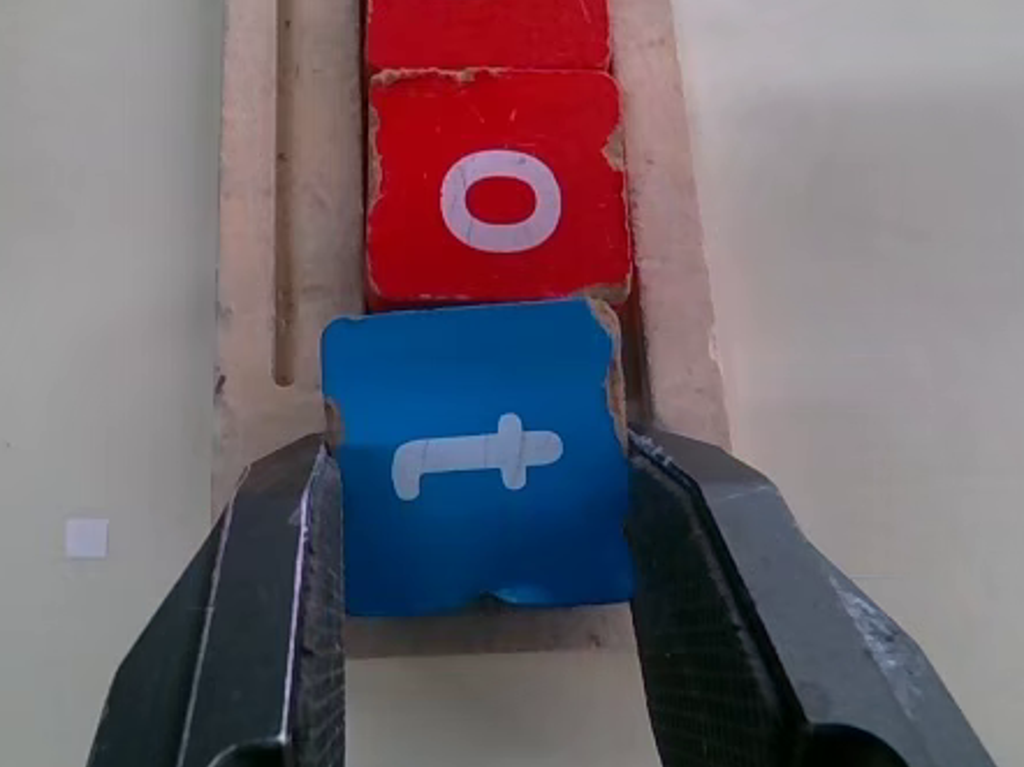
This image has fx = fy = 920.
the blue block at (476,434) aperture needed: 3 cm
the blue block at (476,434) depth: 9 cm
